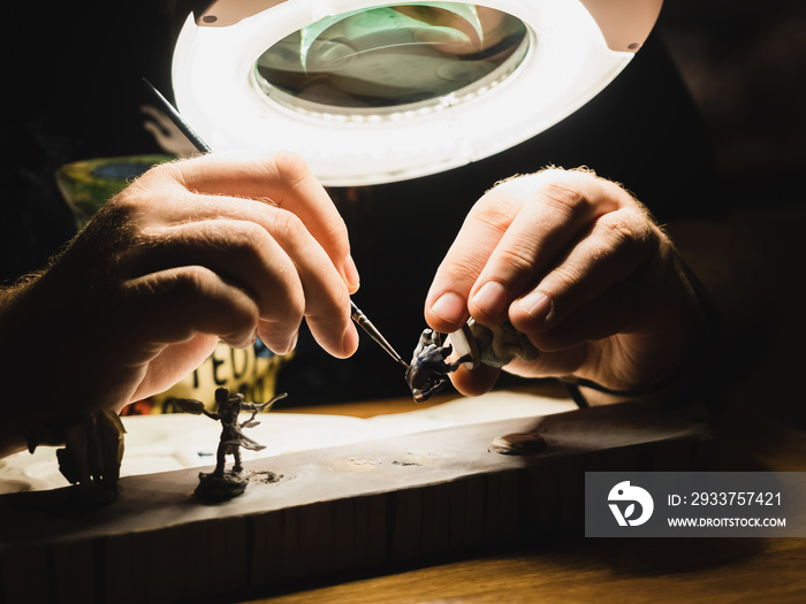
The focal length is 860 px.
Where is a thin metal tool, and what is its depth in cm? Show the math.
Location: (207, 150)
Endpoints: (143, 81), (405, 366)
Apparent span = √((405 − 143)² + (366 − 81)²) = 387 px
Physical span ≈ 14.5 cm
Depth = focal length × physical span ÷ apparent span = 860 × 14.5 ÷ 387 = 32.2 cm
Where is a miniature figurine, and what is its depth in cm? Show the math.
Location: (462, 353)
Endpoints: (405, 373), (524, 335)
Apparent span = √((524 − 405)² + (373 − 335)²) = 125 px
Physical span ≈ 4.4 cm
Depth = focal length × physical span ÷ apparent span = 860 × 4.4 ÷ 125 = 30.3 cm
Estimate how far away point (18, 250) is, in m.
0.443
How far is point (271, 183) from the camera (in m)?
0.304
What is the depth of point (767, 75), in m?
0.479
